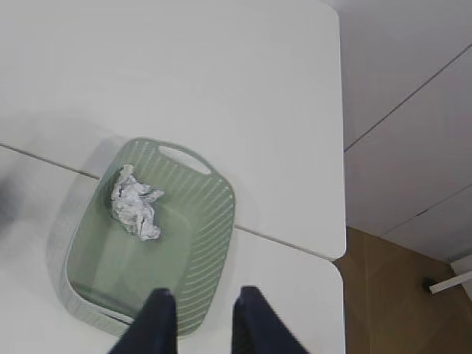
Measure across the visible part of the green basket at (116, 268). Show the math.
Physical size: about 21.9 cm
Edge pixels: (116, 334), (189, 150)
Size in the image = sqrt((189 - 116)^2 + (334 - 150)^2) = 198 px
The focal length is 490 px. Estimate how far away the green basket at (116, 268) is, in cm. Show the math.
Distance = focal length * physical size / size in the image = 490 * 21.9 / 198 = 54.2 cm
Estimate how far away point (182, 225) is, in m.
0.628
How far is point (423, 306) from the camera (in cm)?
168.6
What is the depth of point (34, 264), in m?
0.532
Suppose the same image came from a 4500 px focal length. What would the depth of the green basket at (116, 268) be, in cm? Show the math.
Distance = focal length * physical size / size in the image = 4500 * 21.9 / 198 = 497.7 cm
